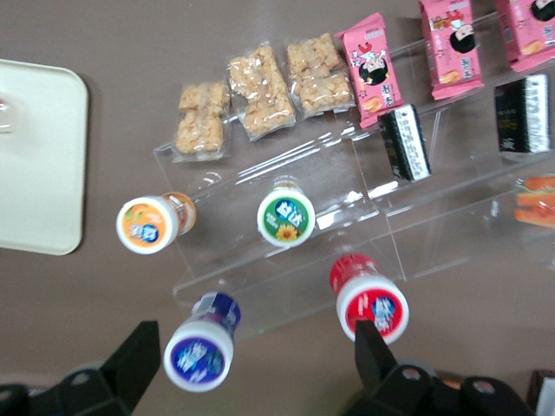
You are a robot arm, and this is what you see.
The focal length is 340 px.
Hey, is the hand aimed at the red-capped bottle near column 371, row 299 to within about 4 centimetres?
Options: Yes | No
No
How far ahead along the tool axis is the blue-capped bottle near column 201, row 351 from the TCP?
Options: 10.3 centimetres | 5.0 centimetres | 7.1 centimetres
10.3 centimetres
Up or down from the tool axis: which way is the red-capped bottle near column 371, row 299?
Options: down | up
down
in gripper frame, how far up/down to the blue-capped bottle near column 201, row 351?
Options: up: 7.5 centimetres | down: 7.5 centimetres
down: 7.5 centimetres
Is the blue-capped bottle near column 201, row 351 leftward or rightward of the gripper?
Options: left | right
left
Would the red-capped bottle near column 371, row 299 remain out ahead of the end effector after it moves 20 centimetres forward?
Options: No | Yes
No
